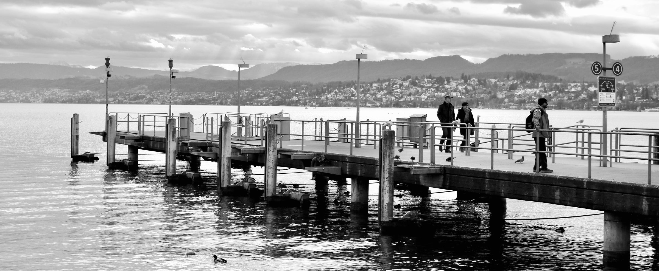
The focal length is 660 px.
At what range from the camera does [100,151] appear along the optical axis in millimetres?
55250

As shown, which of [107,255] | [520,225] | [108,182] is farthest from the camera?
[108,182]

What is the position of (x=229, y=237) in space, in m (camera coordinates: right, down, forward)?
(-2.70, 2.77, 18.03)

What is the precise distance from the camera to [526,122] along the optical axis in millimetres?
15828

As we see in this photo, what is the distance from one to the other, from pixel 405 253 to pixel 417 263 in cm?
89

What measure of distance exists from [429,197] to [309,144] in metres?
5.20

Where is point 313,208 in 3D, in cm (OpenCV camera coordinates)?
(-53, 251, 2283)

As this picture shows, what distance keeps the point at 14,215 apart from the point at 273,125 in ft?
29.3

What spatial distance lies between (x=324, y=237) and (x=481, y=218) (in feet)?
20.0

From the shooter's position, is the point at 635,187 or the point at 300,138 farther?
the point at 300,138

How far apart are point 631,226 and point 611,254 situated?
21.4ft

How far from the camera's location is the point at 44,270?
14.8 metres

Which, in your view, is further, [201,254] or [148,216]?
[148,216]

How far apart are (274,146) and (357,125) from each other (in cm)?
388

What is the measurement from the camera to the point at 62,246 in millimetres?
17203

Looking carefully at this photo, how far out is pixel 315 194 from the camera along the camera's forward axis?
27.0 m

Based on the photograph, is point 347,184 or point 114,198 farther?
point 347,184

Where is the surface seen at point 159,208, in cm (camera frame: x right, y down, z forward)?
(-580, 250, 2262)

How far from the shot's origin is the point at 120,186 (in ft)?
94.0

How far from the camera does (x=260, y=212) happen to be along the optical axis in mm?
21672

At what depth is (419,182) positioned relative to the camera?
1689 centimetres

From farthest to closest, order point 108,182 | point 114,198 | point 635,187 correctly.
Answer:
point 108,182
point 114,198
point 635,187

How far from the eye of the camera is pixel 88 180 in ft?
103
